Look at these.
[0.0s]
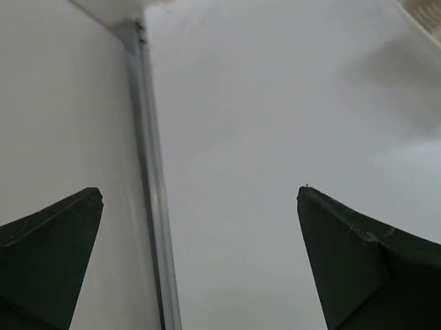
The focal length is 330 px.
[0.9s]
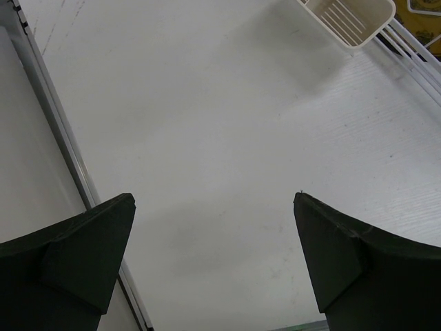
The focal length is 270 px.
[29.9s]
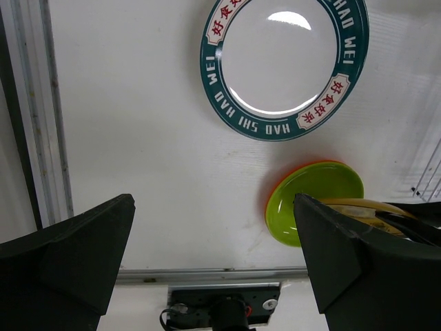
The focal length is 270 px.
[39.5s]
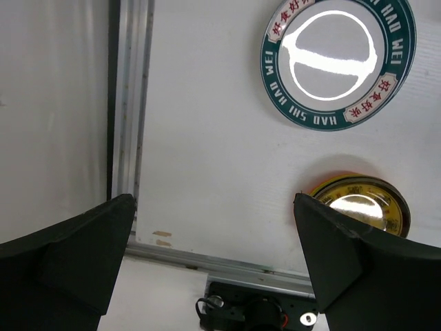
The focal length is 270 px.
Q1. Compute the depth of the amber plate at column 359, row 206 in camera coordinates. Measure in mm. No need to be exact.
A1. 392mm

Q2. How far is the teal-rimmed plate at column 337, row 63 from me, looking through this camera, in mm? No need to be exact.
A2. 341mm

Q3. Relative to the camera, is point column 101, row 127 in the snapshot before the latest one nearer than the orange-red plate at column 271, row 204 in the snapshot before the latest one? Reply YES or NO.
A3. YES

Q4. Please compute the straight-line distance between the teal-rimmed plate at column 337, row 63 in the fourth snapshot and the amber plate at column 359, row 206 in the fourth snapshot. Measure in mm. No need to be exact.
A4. 204mm

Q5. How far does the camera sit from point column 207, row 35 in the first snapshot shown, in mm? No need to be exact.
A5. 558mm

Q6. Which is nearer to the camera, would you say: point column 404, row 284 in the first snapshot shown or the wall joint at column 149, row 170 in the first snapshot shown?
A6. point column 404, row 284 in the first snapshot shown

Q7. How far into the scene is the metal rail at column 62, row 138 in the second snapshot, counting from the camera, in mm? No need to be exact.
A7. 512mm

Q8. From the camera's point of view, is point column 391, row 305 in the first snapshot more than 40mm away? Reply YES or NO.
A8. YES

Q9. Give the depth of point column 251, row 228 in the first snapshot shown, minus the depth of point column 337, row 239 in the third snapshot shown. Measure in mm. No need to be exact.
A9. 391mm

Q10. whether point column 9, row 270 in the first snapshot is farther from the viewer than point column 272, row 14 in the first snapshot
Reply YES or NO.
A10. NO

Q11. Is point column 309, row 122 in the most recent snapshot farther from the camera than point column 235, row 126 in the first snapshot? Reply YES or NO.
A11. NO

